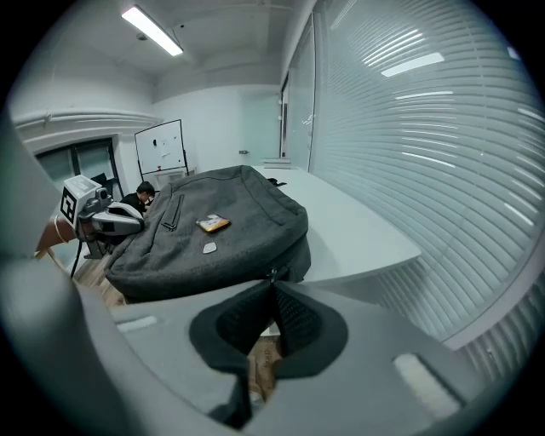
How far does the spot at pixel 215,119 lie from the point of view of this shot? No need to be exact. Answer in a sentence. Answer: From the viewpoint of this photo, the spot at pixel 215,119 is 2.28 meters away.
How far does the spot at pixel 323,199 lie from the point of view of this shot? No need to be exact. Answer in a sentence. Answer: From the viewpoint of this photo, the spot at pixel 323,199 is 0.43 meters away.
How far does the spot at pixel 210,249 lie from the point of view of this shot? No need to be exact. Answer in a sentence. Answer: From the viewpoint of this photo, the spot at pixel 210,249 is 0.16 meters away.
How far does the spot at pixel 321,269 lie from the point of view of this shot? No need to be exact. Answer in a sentence. Answer: From the viewpoint of this photo, the spot at pixel 321,269 is 0.17 meters away.
How far does the spot at pixel 272,97 lie from the point of view of this shot? No need to be exact. Answer in a sentence. Answer: From the viewpoint of this photo, the spot at pixel 272,97 is 2.14 meters away.
